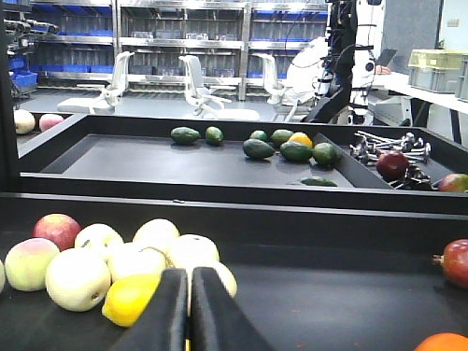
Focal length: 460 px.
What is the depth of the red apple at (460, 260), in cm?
70.5
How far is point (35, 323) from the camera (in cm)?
60.6
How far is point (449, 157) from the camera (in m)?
1.35
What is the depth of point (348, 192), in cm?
91.6
